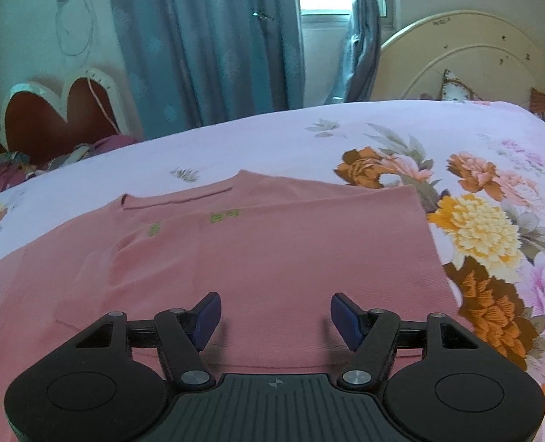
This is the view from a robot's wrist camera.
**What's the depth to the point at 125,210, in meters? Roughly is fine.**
Roughly 0.33 m from the viewpoint.

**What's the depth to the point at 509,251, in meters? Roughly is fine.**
Roughly 0.21 m from the viewpoint.

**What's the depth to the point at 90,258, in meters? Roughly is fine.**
Roughly 0.25 m from the viewpoint.

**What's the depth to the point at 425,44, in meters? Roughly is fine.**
Roughly 0.99 m from the viewpoint.

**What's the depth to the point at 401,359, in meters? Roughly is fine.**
Roughly 0.14 m from the viewpoint.

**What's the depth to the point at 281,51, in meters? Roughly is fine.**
Roughly 1.03 m from the viewpoint.

